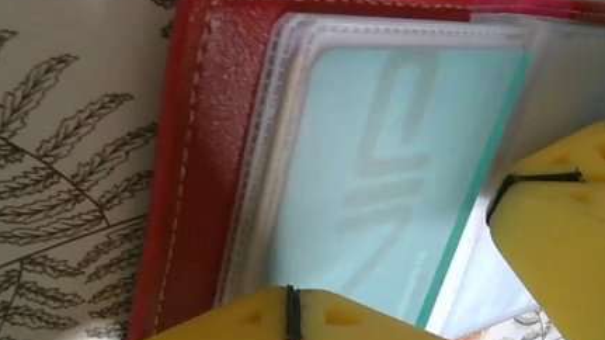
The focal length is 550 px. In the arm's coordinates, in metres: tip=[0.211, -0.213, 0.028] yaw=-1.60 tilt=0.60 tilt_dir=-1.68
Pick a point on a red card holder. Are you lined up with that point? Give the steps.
Red card holder: at (229, 9)
Where the gripper would land if lowered straight down: (274, 294)
Offset right in the picture ≈ -0.004 m
Offset up in the picture ≈ 0.052 m
Picture right, in the arm's axes = (cos(yaw), sin(yaw)) = (cos(-1.60), sin(-1.60)) = (-0.029, -1.000)
Picture up, in the arm's axes = (-sin(yaw), cos(yaw)) = (1.000, -0.029)
Move = offset right · picture right + offset up · picture up = -0.004 · (-0.029, -1.000) + 0.052 · (1.000, -0.029) = (0.052, 0.002) m
Goal = tip + move = (0.211, -0.213) + (0.052, 0.002) = (0.263, -0.211) m
Distance to move = √(0.052² + 0.002²) = 0.052 m
Lined up (within 0.02 m)? 0.052 ≥ 0.02, so no
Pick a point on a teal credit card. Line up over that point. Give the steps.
Teal credit card: at (400, 128)
Where the gripper would land if lowered straight down: (274, 294)
Offset right in the picture ≈ 0.027 m
Offset up in the picture ≈ 0.026 m
Picture right, in the arm's axes = (cos(yaw), sin(yaw)) = (cos(-1.60), sin(-1.60)) = (-0.029, -1.000)
Picture up, in the arm's axes = (-sin(yaw), cos(yaw)) = (1.000, -0.029)
Move = offset right · picture right + offset up · picture up = 0.027 · (-0.029, -1.000) + 0.026 · (1.000, -0.029) = (0.025, -0.028) m
Goal = tip + move = (0.211, -0.213) + (0.025, -0.028) = (0.236, -0.241) m
Distance to move = √(0.025² + (-0.028)²) = 0.038 m
Lined up before moving (within 0.02 m)? 0.038 ≥ 0.02, so no
